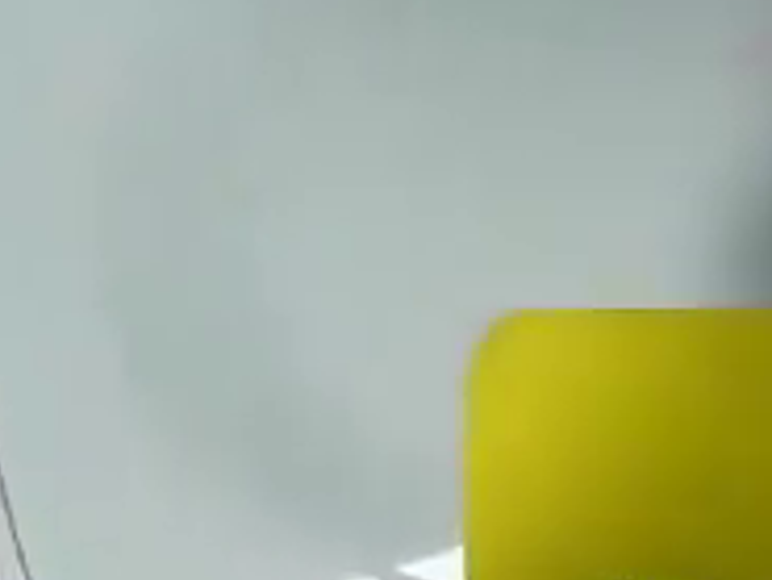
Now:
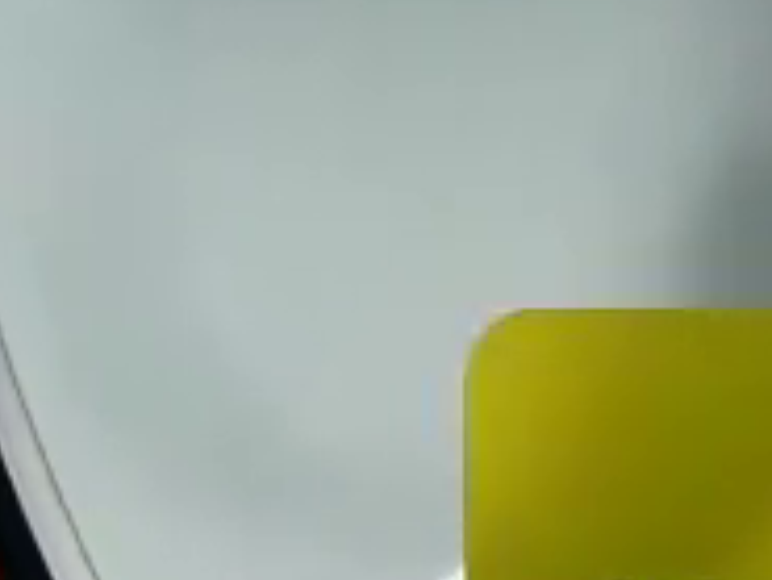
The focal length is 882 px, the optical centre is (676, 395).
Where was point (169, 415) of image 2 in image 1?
[87, 342]
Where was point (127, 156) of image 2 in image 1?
[93, 94]
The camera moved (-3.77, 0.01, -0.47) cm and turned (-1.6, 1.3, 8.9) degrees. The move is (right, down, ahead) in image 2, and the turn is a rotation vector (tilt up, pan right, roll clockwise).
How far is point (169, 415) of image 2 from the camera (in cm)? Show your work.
Same point in image 1: (87, 342)
Lens distortion: too large to triangulate
Depth by eye ≈ 22.4 cm
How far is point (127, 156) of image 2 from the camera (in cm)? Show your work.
Same point in image 1: (93, 94)
Lens distortion: too large to triangulate
Depth by eye ≈ 22.1 cm
